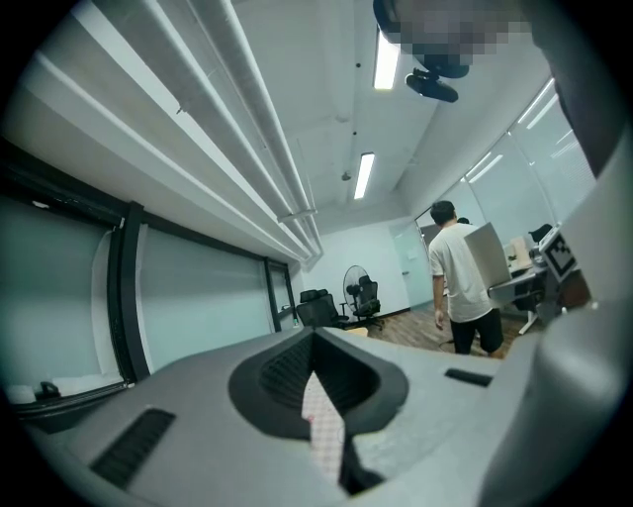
I want to know how far the spot at pixel (311, 318) is from the camera.
~2.07m
The spot at pixel (415, 298) closer than 2m to the lens? True or false?
false
For the spot at pixel (291, 297) and the spot at pixel (322, 291), whose distance to the camera is larger?
the spot at pixel (322, 291)
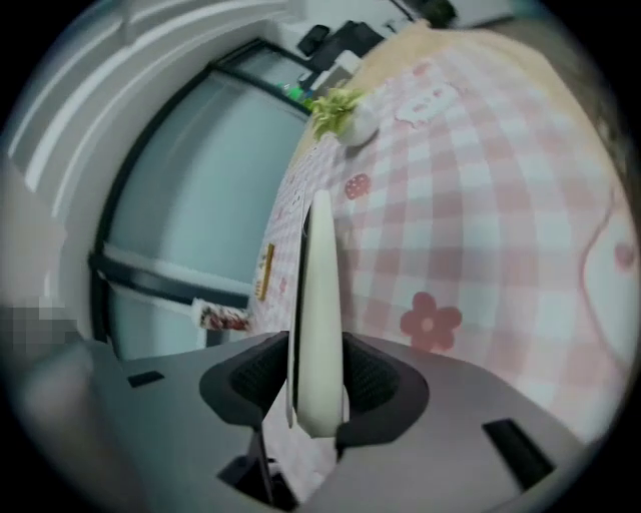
I want to know how far the spot at pixel (208, 247) is from the camera.
~0.82m
The spot at pixel (276, 180) closer than 2m to the lens? True or false?
true
For the spot at pixel (237, 204) and the spot at pixel (406, 288), whose distance to the camera is larger?
the spot at pixel (237, 204)
